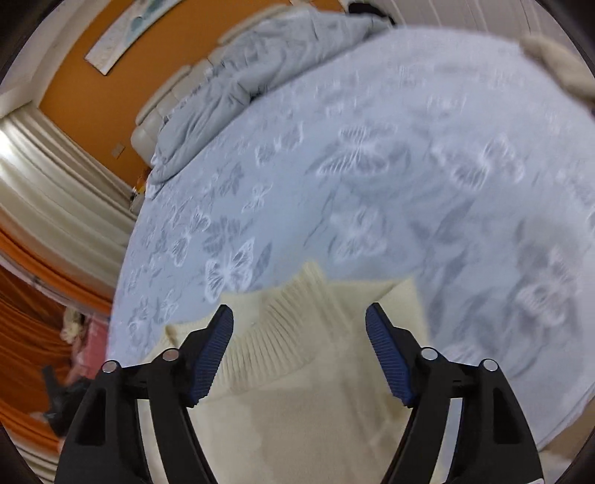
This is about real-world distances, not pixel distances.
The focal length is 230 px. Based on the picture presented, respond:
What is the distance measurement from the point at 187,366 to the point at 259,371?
0.170 m

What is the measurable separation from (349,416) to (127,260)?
0.972 metres

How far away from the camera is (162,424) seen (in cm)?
4.1

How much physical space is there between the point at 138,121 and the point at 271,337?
2.078 metres

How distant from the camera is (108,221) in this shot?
4.702 ft

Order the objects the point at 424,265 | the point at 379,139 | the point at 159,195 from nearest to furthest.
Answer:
the point at 424,265 → the point at 379,139 → the point at 159,195

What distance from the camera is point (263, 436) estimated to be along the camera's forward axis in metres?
0.171

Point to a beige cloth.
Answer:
(558,63)

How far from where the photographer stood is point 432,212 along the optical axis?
7.99 inches

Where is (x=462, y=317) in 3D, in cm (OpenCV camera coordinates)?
(13.0, 5.3, 14.6)

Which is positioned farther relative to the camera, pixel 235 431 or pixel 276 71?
pixel 276 71

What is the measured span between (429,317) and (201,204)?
21.07 inches

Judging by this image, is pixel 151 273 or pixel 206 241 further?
pixel 151 273

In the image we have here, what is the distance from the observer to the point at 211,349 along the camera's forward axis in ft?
0.274

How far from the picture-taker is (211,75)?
1109 mm

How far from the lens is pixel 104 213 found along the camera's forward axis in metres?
1.416

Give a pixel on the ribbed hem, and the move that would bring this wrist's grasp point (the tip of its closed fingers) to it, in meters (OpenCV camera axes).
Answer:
(268, 335), offset (-0.033, 0.054, 0.104)

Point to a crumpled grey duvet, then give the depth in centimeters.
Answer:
[253,75], 75.9 centimeters

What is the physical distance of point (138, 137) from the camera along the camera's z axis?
1390 millimetres

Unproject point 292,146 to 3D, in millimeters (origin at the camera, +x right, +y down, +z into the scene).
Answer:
(-12, -203, 419)
